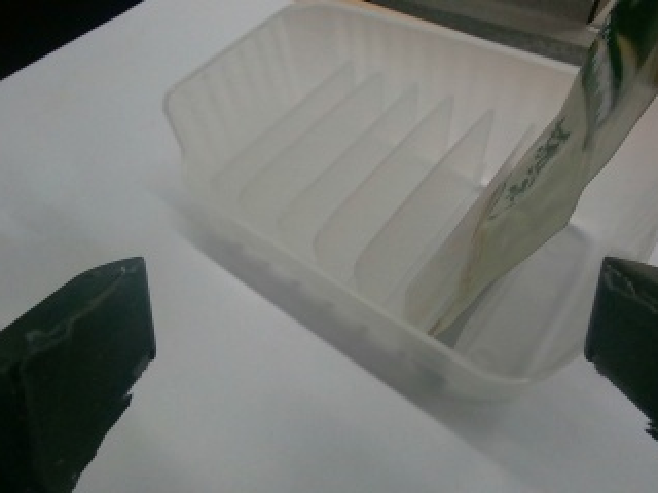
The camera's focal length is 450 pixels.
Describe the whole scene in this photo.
A translucent container with a row of upright dividers sits on a white surface, and a pale packet with green markings stands tilted in it at the right. Two dark gripper fingers reach in from the left and right edges. The background at the top is partly dark.
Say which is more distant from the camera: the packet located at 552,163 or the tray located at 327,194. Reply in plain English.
In this photo, of the packet located at 552,163 and the tray located at 327,194, the more distant one is the tray.
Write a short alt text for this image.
A gripper's view of a packet with green printing standing in a clear, divided container on a white surface.
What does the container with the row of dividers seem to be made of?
It seems to be made of translucent plastic.
